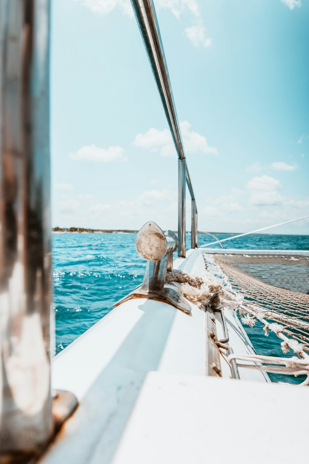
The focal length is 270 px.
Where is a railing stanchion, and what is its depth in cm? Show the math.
Location: (181, 208)
Opposite edges: (181, 159), (181, 257)
Apparent span = 257 − 159 = 98 px
Real span ≈ 58.0 cm
Depth = focal length × real span ÷ apparent span = 270 × 58.0 ÷ 98 = 159.8 cm
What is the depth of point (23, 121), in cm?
27.2
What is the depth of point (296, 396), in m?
0.346
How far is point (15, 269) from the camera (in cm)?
27.4
